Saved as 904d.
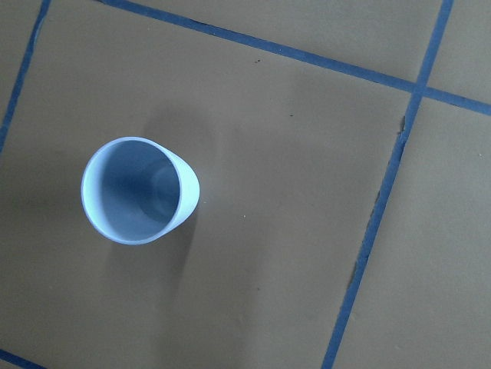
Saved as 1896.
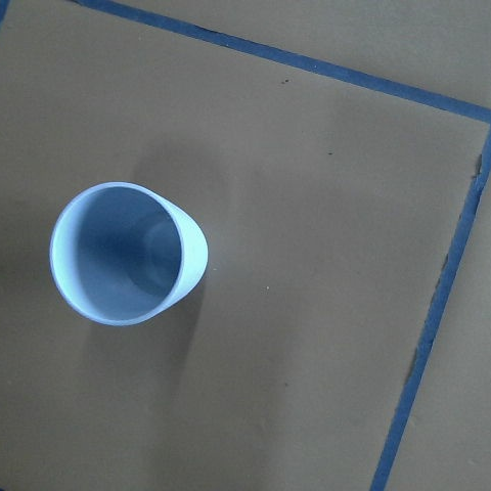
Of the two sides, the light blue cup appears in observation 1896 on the left.
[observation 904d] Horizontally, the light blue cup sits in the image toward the left.
